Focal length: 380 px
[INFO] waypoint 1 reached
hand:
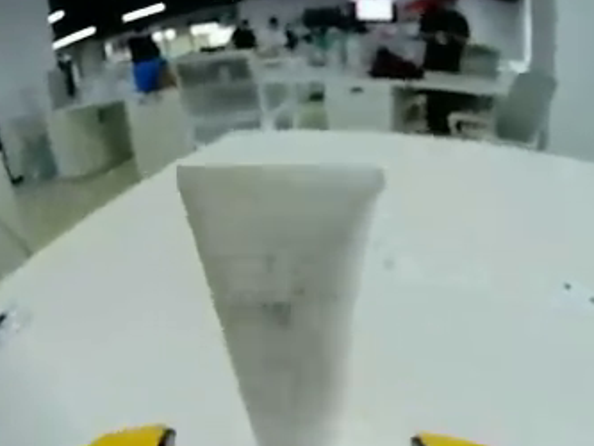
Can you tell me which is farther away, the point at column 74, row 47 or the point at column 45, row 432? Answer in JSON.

{"answer": "point at column 74, row 47"}

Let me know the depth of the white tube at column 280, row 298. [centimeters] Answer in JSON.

{"answer_cm": 10.8}

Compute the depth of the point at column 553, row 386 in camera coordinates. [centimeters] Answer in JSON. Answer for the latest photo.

{"answer_cm": 22.1}

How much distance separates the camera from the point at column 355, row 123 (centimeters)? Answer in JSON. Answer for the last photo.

{"answer_cm": 215.6}

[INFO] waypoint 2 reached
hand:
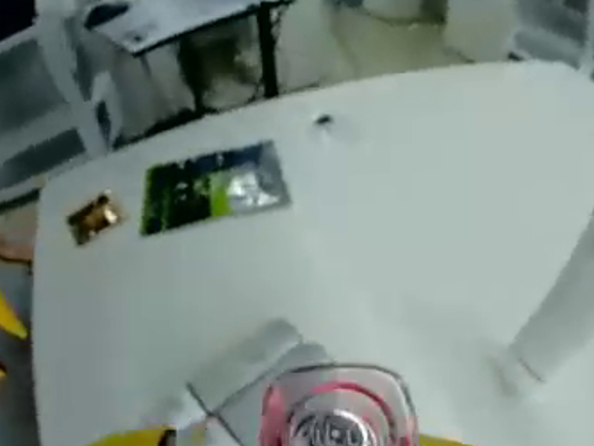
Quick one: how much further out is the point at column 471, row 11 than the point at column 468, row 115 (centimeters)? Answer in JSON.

{"answer_cm": 164.2}

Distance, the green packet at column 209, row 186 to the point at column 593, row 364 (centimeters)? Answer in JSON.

{"answer_cm": 41.2}

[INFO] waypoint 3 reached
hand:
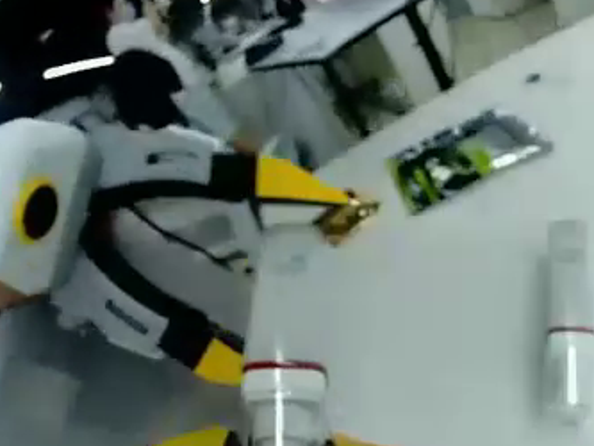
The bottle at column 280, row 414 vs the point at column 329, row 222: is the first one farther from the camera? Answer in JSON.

{"answer": false}

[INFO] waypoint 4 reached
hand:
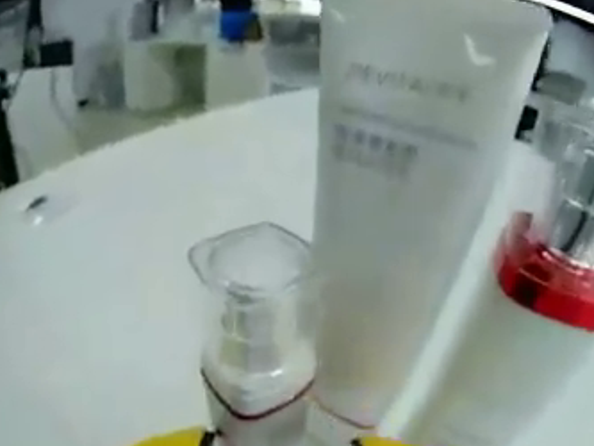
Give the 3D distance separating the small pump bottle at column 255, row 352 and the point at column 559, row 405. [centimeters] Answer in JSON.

{"answer_cm": 21.7}

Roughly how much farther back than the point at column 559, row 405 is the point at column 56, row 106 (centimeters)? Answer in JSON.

{"answer_cm": 137.9}

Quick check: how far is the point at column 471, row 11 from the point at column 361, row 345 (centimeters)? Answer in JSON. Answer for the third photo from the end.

{"answer_cm": 272.8}

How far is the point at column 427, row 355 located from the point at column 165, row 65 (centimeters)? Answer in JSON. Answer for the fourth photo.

{"answer_cm": 338.7}

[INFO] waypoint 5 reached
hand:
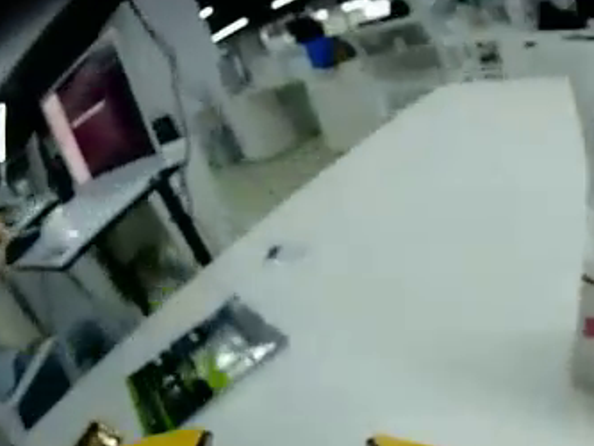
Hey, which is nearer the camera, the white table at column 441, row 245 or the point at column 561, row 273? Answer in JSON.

{"answer": "point at column 561, row 273"}

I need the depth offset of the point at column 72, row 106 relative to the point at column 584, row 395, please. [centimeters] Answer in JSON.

{"answer_cm": 45.2}

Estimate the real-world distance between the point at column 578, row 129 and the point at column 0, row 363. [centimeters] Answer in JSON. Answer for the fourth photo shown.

{"answer_cm": 29.4}

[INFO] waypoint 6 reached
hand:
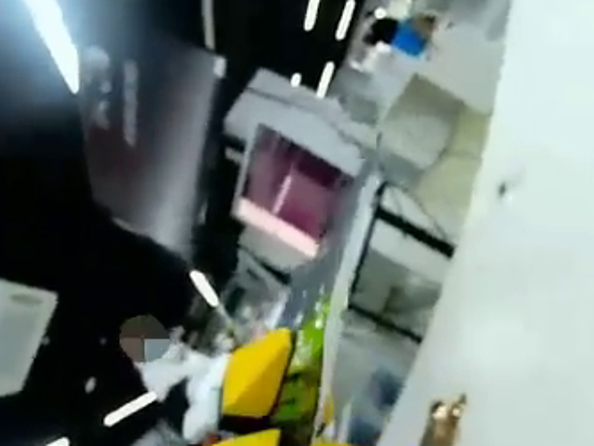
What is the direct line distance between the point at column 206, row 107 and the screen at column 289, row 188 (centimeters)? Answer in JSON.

{"answer_cm": 24.2}

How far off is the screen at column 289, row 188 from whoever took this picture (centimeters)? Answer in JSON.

{"answer_cm": 75.5}

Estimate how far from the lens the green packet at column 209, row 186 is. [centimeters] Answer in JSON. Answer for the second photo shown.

{"answer_cm": 39.3}

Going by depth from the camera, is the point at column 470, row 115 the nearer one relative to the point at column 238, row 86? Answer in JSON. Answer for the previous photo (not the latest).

{"answer": true}

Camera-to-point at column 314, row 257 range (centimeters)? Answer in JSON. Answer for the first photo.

{"answer_cm": 10.1}

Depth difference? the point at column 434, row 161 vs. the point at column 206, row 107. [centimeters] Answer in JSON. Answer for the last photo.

{"answer_cm": 287.1}

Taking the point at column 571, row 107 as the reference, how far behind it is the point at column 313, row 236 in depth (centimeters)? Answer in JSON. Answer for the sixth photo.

{"answer_cm": 50.4}

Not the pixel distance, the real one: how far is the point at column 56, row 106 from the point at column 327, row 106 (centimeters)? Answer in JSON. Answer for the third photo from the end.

{"answer_cm": 197.6}

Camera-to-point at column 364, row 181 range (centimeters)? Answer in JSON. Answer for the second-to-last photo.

{"answer_cm": 55.9}

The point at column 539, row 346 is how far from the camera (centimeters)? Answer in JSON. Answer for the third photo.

{"answer_cm": 17.4}

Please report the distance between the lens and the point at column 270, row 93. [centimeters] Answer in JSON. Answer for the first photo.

{"answer_cm": 175.0}

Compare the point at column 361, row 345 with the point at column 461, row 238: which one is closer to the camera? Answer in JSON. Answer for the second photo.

{"answer": "point at column 361, row 345"}

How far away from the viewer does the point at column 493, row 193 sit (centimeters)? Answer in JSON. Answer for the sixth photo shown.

{"answer_cm": 47.5}

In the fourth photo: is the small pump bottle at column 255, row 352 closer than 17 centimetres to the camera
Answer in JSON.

{"answer": true}

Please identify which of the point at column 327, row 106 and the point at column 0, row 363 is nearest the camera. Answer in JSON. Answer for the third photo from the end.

{"answer": "point at column 327, row 106"}

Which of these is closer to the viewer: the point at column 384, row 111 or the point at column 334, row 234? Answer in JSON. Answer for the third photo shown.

{"answer": "point at column 334, row 234"}

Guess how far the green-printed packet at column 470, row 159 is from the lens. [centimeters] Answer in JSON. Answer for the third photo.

{"answer_cm": 32.9}

